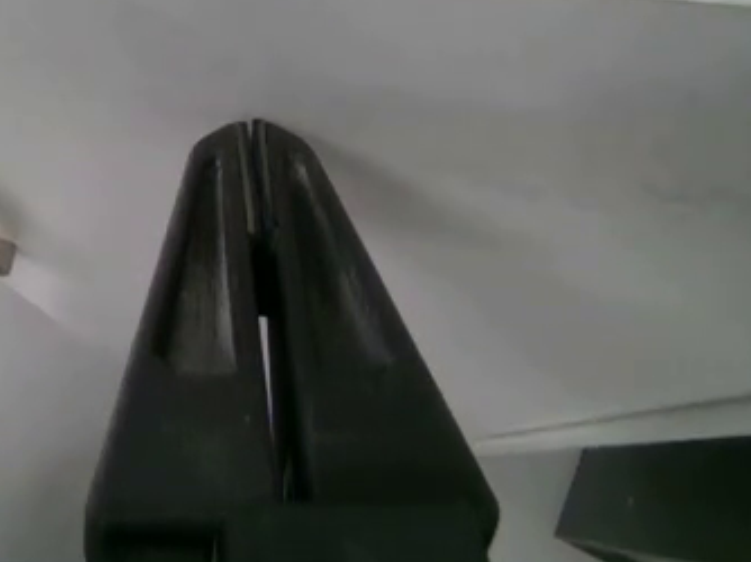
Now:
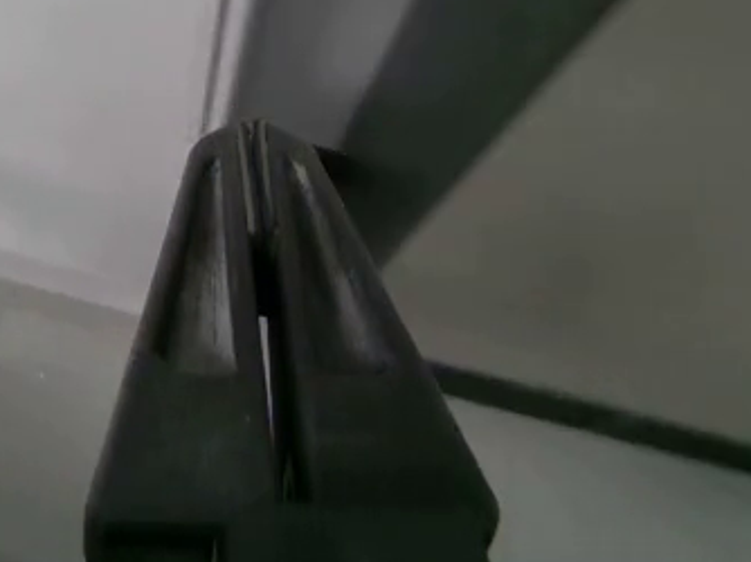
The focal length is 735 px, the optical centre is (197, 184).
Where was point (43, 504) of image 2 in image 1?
out of view
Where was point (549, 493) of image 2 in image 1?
out of view
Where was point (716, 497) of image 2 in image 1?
out of view
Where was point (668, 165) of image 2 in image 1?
out of view
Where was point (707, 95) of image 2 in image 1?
out of view
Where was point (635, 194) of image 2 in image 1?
out of view
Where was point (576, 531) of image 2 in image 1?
out of view
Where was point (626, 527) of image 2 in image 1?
out of view
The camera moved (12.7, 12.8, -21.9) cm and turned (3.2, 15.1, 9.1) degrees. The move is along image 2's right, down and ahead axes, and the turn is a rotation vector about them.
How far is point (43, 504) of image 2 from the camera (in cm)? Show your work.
Match in image 1: out of view, so can't triangulate
Depth by eye ≈ 103.9 cm
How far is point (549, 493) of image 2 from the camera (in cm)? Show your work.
Match in image 1: out of view, so can't triangulate
Depth by eye ≈ 105.2 cm
